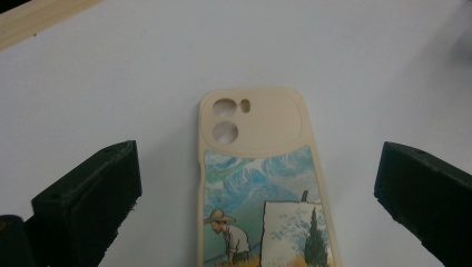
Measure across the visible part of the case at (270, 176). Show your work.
Actual size ≈ 8.1 cm
Endpoints: (200, 176), (322, 176)
Size in pixels = 322 − 200 = 122 px
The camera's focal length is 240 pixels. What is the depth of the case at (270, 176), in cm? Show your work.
Distance from the camera = focal length × actual size / size in pixels = 240 × 8.1 / 122 = 15.9 cm
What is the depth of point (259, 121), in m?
0.18
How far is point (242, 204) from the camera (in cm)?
15.1
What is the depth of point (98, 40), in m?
0.23
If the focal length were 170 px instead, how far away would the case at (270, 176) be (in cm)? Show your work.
Distance from the camera = focal length × actual size / size in pixels = 170 × 8.1 / 122 = 11.3 cm
